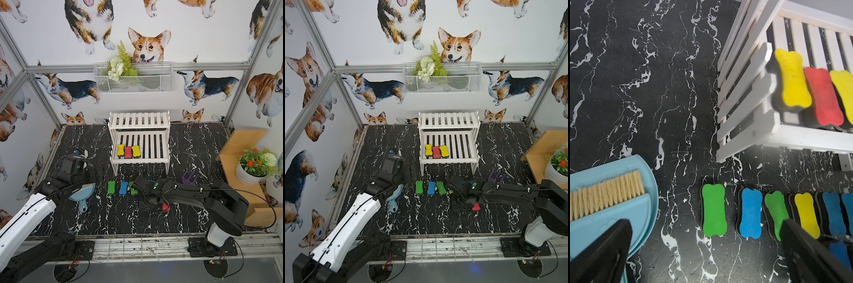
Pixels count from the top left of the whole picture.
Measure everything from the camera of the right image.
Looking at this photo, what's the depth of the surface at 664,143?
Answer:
277 mm
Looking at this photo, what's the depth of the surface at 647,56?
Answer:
312 mm
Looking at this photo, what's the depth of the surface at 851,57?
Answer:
249 mm
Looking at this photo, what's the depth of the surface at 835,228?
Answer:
293 mm
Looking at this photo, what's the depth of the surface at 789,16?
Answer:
232 mm
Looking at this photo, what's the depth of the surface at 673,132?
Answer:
286 mm
